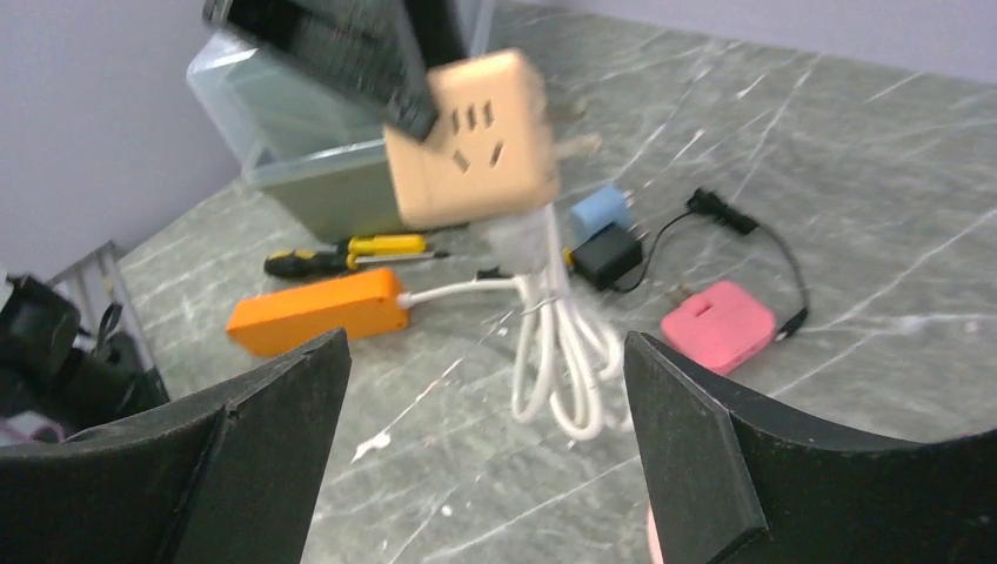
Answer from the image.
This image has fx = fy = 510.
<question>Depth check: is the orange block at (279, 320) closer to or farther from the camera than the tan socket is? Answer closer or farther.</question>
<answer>Farther.</answer>
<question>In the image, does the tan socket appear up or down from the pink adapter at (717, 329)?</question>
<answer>Up.</answer>
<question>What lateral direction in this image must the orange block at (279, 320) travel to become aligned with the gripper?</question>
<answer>Right.</answer>
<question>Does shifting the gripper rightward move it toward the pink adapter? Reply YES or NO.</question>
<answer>YES.</answer>
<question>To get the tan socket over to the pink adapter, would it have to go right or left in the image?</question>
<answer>Right.</answer>
